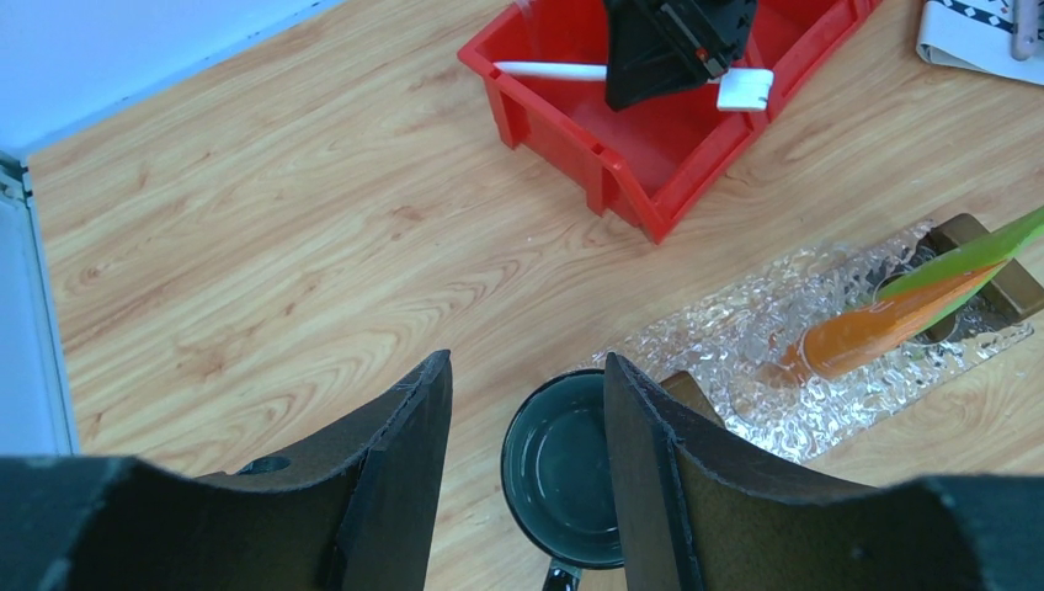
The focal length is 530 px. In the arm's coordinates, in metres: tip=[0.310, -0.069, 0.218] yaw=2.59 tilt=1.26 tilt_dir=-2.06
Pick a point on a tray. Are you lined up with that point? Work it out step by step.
Tray: at (739, 345)
Spot straight below the gripper: (577, 441)
Offset right in the image: about 0.105 m
Offset up in the image: about 0.061 m
Image right, in the arm's axes = (cos(yaw), sin(yaw)) = (cos(2.59), sin(2.59)) = (-0.852, 0.524)
Image up, in the arm's axes = (-sin(yaw), cos(yaw)) = (-0.524, -0.852)
Move = offset right * image right + offset up * image up = 0.105 * (-0.852, 0.524) + 0.061 * (-0.524, -0.852) = (-0.121, 0.003) m
Goal = tip + move = (0.310, -0.069) + (-0.121, 0.003) = (0.189, -0.066) m
Length of the move = sqrt((-0.121)^2 + 0.003^2) = 0.121 m
Lined up (within 0.02 m)? 0.121 >= 0.02, so no
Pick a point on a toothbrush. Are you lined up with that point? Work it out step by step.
Toothbrush: at (548, 70)
Spot straight below the gripper: (577, 441)
Offset right in the image: about -0.010 m
Offset up in the image: about 0.230 m
Image right, in the arm's axes = (cos(yaw), sin(yaw)) = (cos(2.59), sin(2.59)) = (-0.852, 0.524)
Image up, in the arm's axes = (-sin(yaw), cos(yaw)) = (-0.524, -0.852)
Move = offset right * image right + offset up * image up = -0.010 * (-0.852, 0.524) + 0.230 * (-0.524, -0.852) = (-0.112, -0.201) m
Goal = tip + move = (0.310, -0.069) + (-0.112, -0.201) = (0.198, -0.270) m
Length of the move = sqrt((-0.112)^2 + (-0.201)^2) = 0.230 m
Lined up (within 0.02 m)? 0.230 >= 0.02, so no
